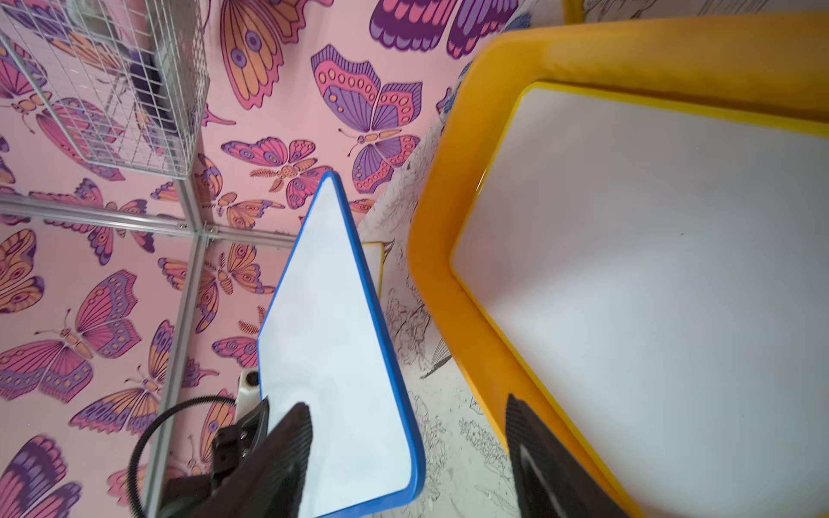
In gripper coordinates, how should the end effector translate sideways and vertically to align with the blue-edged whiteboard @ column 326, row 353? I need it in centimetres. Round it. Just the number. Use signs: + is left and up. (+6, -7)
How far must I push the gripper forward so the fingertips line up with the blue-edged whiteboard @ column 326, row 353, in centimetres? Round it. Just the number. 10
